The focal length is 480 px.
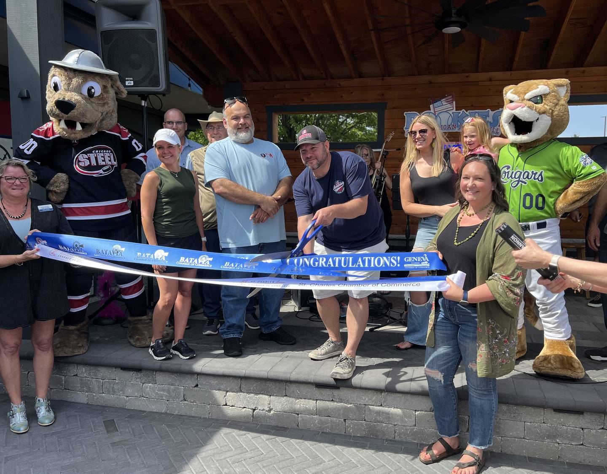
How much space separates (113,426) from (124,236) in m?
1.62

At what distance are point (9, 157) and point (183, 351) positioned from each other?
5613mm

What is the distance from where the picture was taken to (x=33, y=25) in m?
4.37

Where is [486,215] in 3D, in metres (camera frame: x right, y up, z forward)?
(1.03, 0.12, 2.72)

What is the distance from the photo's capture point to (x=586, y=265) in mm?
1971

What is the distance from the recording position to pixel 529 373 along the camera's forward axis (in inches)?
138

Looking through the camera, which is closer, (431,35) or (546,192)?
(546,192)

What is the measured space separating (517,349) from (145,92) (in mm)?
4096

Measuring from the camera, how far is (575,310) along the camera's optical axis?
5.70 meters

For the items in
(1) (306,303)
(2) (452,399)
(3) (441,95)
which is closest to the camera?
(2) (452,399)

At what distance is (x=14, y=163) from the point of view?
135 inches

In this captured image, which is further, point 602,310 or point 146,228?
point 602,310

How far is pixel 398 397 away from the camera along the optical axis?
10.9 ft

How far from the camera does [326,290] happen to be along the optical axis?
382 centimetres

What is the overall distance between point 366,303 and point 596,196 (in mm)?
2453

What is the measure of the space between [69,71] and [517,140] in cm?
360

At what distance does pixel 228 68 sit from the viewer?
8711 mm

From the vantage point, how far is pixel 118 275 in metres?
4.32

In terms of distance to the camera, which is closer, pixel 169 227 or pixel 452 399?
pixel 452 399

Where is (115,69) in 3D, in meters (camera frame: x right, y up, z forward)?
(-1.85, 1.65, 4.75)

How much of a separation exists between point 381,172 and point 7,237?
14.5 ft

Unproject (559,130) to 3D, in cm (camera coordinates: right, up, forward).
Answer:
(188, 78, 354)

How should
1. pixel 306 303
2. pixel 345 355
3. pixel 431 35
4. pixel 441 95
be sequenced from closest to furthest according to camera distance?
pixel 345 355, pixel 306 303, pixel 431 35, pixel 441 95
